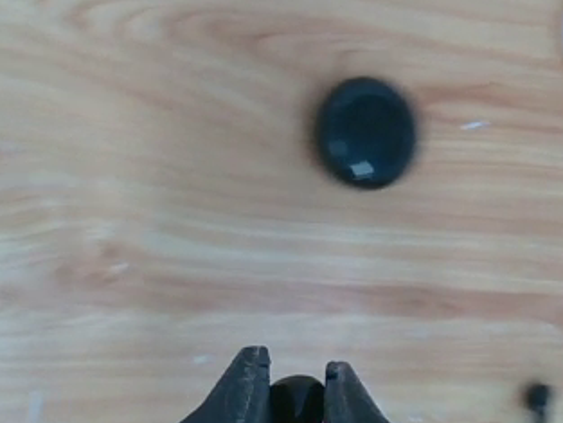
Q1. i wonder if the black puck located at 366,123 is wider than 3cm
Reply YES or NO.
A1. YES

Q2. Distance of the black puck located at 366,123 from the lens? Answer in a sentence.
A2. The camera is separated from the black puck located at 366,123 by 29.9cm.

